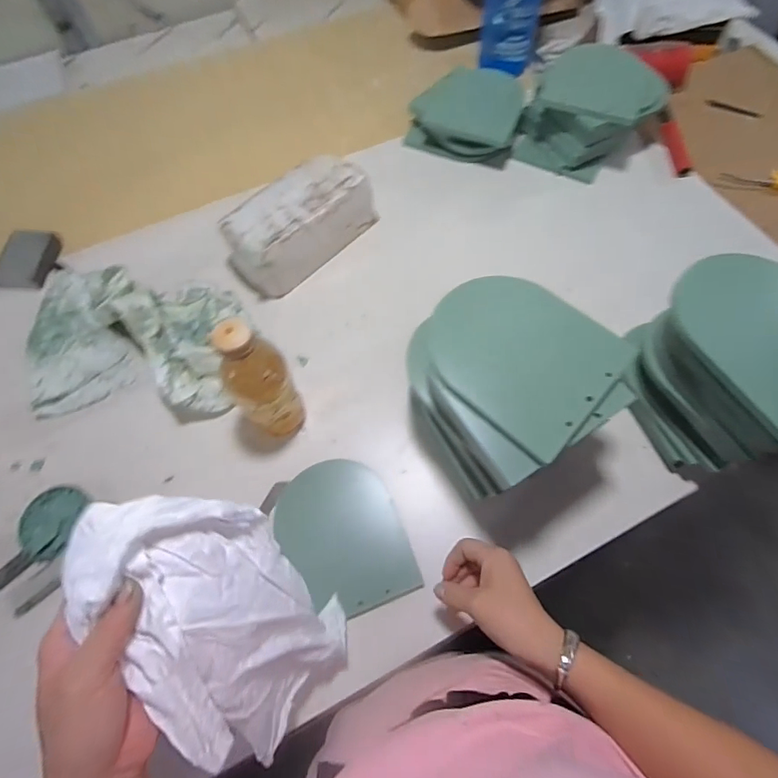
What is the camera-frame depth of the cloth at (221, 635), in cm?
35.0
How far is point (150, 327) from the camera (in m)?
0.582
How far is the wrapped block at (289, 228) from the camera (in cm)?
67.1
